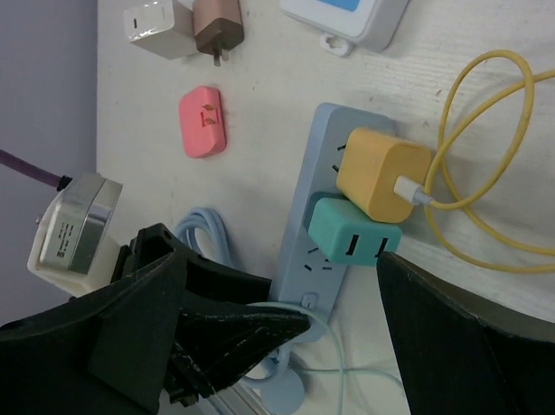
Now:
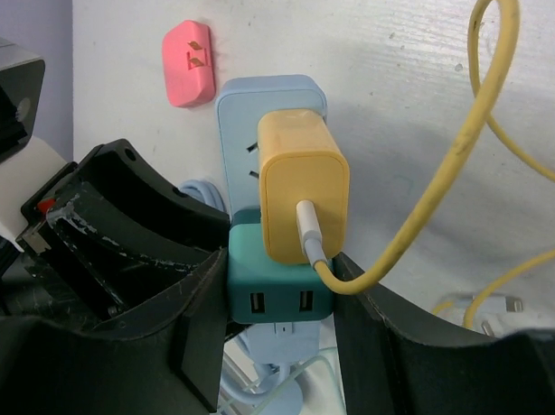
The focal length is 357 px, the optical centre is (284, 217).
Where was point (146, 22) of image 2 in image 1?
[164, 85]
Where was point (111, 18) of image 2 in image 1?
[132, 82]
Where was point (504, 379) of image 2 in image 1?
on the gripper
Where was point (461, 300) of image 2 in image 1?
hidden
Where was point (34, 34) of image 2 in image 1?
[64, 98]
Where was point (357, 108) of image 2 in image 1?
hidden
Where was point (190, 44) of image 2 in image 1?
[204, 106]
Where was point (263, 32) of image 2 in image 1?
[265, 95]
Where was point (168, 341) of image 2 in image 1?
on the gripper
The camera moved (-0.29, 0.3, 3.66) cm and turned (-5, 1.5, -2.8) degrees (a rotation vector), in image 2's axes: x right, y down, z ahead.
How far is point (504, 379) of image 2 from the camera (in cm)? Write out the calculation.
Match in image 1: it moves with the camera, so can't triangulate
Depth by eye ≈ 3.8 cm
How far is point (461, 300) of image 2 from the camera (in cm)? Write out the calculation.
Match in image 1: hidden, so can't triangulate
Depth by eye ≈ 18.7 cm
